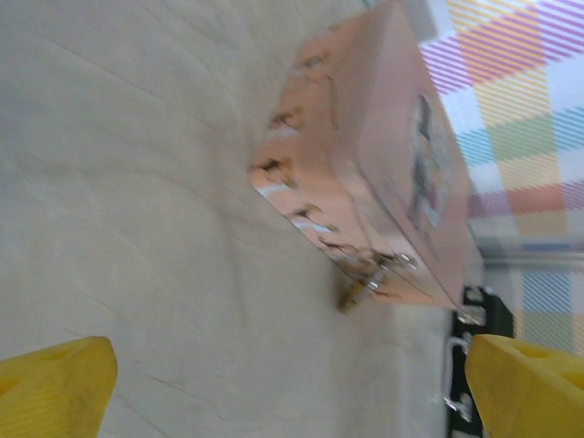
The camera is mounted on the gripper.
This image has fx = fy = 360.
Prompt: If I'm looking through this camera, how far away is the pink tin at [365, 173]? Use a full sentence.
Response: The pink tin at [365, 173] sits 21.7 centimetres from the camera.

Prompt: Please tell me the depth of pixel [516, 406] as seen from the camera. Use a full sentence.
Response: From the viewpoint of this photo, pixel [516, 406] is 7.5 centimetres away.

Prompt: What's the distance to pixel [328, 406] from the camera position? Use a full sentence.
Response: Along the camera's viewing axis, pixel [328, 406] is 31.6 centimetres out.

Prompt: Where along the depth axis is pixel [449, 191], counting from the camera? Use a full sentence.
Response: The estimated depth of pixel [449, 191] from the camera is 35.6 centimetres.

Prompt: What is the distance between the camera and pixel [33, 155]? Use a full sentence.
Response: The image puts pixel [33, 155] at a depth of 15.7 centimetres.

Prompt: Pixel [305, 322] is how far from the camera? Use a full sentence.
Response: Along the camera's viewing axis, pixel [305, 322] is 30.0 centimetres out.

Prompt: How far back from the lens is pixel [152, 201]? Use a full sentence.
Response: Looking through the camera, pixel [152, 201] is about 20.0 centimetres away.

